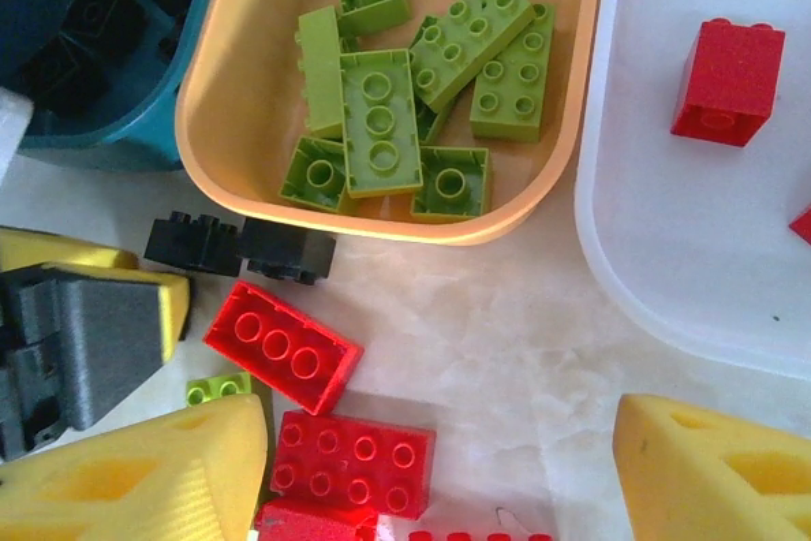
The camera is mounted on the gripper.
In the picture, does the path from the lime green brick at (493, 14) to the red lego at (275, 342) go down or up?
Down.

After the gripper moves 11cm in its pointing direction, are the fingertips beyond the point level with the lime green brick at (493, 14)?
No.

Name the horizontal side of the lime green brick at (493, 14), as seen in the picture, where the gripper is.
Left.

is the red lego at (275, 342) sitting to the right of the fingers?
No.

